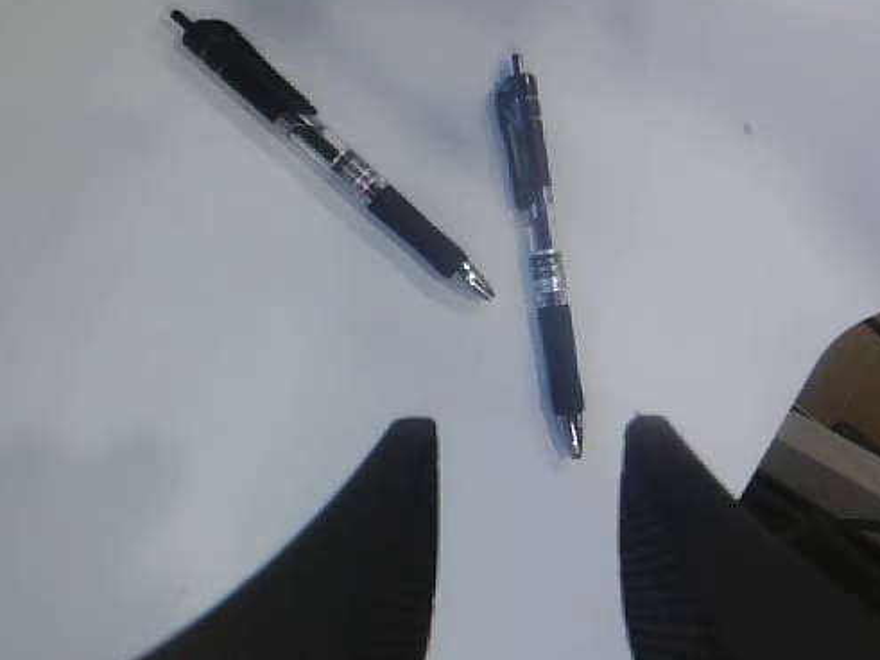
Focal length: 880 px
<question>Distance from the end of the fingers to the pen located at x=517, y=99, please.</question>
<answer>219 mm</answer>
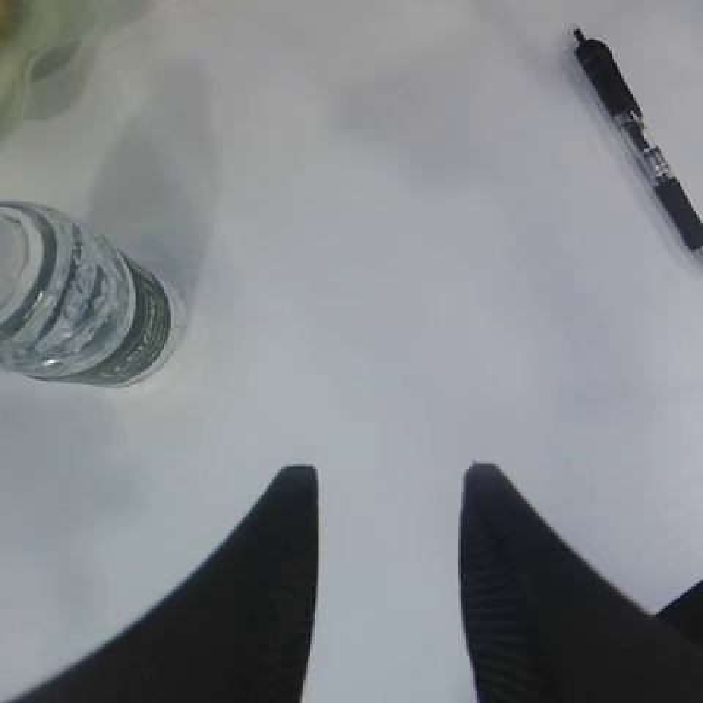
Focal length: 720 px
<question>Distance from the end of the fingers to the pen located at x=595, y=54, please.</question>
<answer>335 mm</answer>
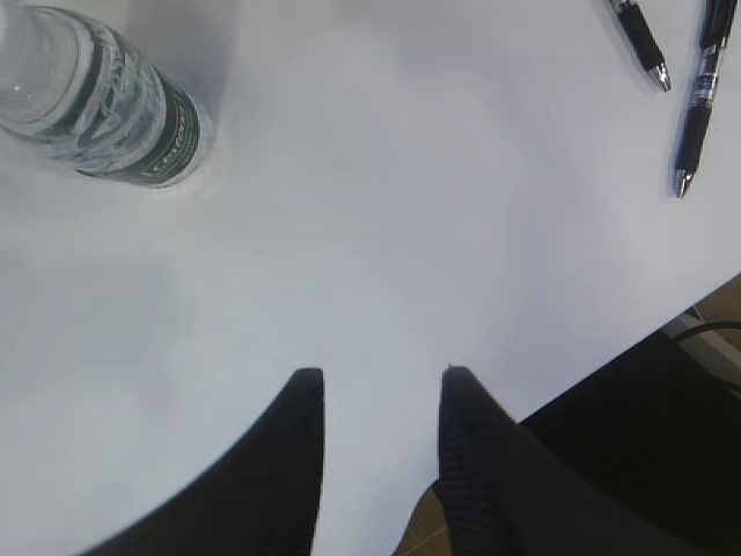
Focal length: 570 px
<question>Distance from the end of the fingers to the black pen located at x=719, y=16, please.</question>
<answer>347 mm</answer>
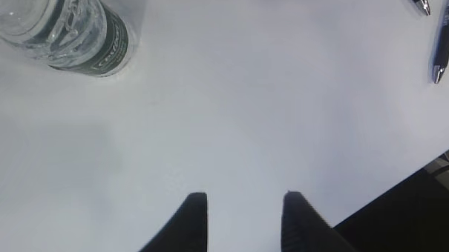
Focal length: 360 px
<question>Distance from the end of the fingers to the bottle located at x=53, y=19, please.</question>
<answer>169 mm</answer>
